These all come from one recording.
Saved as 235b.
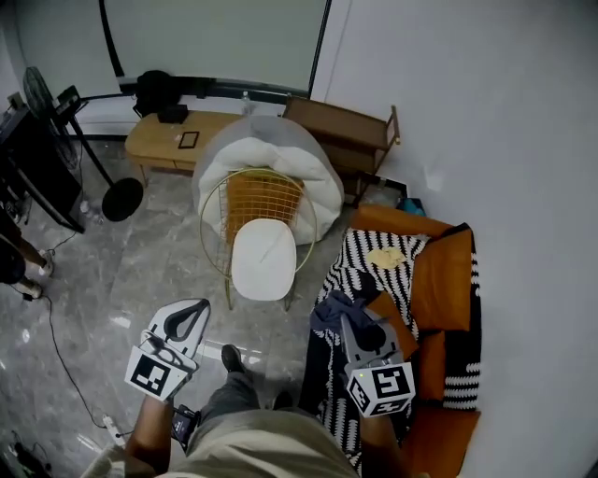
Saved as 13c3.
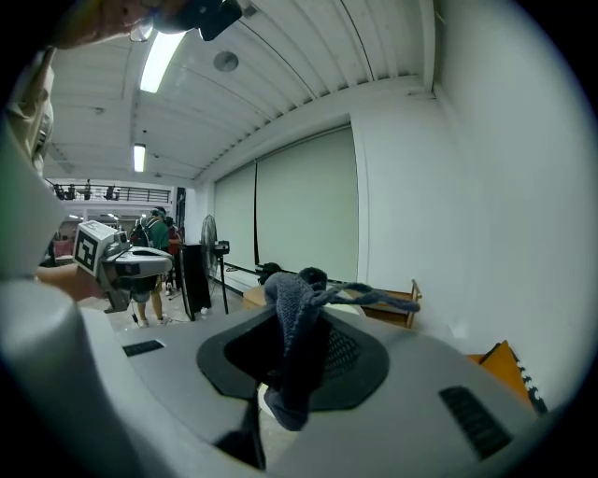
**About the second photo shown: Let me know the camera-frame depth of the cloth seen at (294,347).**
0.082 metres.

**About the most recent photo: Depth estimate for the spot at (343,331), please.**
0.069 metres.

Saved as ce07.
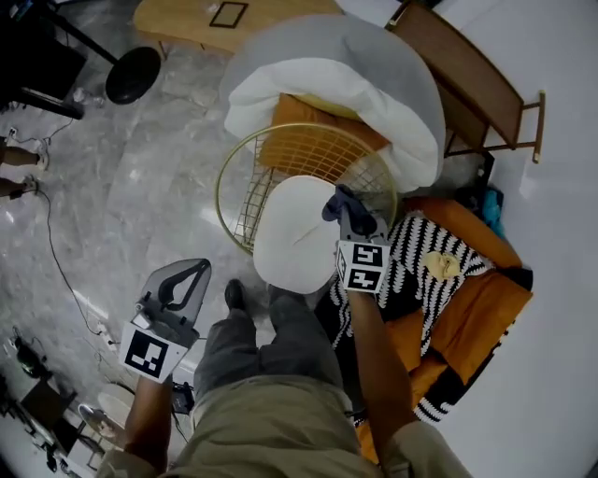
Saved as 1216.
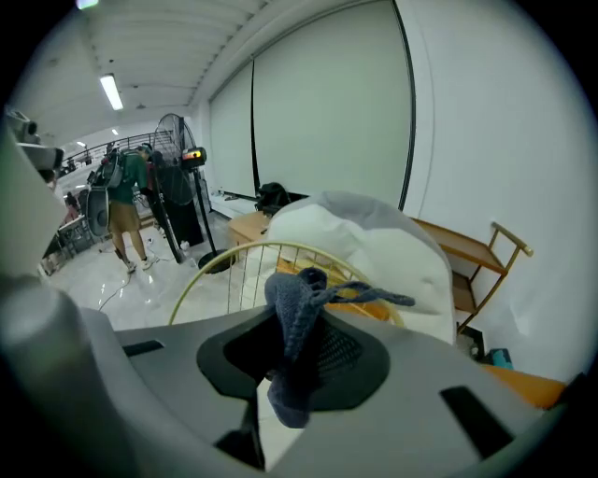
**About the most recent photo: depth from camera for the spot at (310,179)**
1.264 metres.

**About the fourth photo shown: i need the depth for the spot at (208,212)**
2.850 metres.

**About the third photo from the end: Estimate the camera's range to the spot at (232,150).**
2.417 metres.

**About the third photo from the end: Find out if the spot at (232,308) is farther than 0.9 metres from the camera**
Yes.

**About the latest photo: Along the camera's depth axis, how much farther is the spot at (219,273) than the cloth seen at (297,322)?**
1.127 metres.

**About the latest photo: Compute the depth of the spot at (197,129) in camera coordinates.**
2.244 metres.

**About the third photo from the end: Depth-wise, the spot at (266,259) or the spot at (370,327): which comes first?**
The spot at (370,327).

